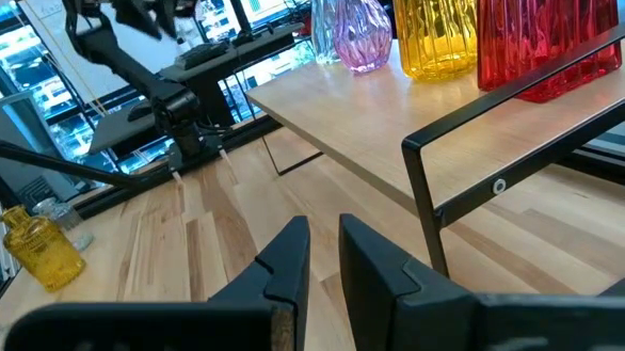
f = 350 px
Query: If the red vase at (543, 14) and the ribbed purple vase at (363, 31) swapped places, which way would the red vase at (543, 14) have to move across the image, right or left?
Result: left
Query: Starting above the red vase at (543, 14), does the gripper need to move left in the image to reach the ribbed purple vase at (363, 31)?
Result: yes
